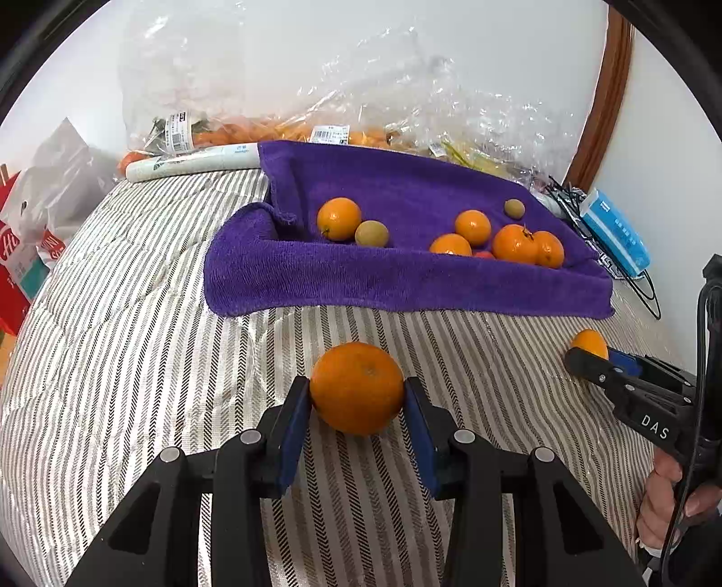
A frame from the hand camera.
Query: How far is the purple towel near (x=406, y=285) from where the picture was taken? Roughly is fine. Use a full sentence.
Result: From where the picture was taken, the purple towel near (x=406, y=285) is about 16 centimetres away.
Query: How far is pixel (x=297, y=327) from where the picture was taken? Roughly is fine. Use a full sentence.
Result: From where the picture was taken, pixel (x=297, y=327) is about 16 centimetres away.
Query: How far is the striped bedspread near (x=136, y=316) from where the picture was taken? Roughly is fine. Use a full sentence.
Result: From where the picture was taken, the striped bedspread near (x=136, y=316) is about 14 centimetres away.
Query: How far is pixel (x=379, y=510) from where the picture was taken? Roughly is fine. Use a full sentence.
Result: From where the picture was taken, pixel (x=379, y=510) is about 10 centimetres away.
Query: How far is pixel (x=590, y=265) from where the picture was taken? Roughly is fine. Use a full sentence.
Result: From where the picture was taken, pixel (x=590, y=265) is about 22 centimetres away.
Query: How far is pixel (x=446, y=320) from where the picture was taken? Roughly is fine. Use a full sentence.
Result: From where the picture was taken, pixel (x=446, y=320) is about 18 centimetres away.
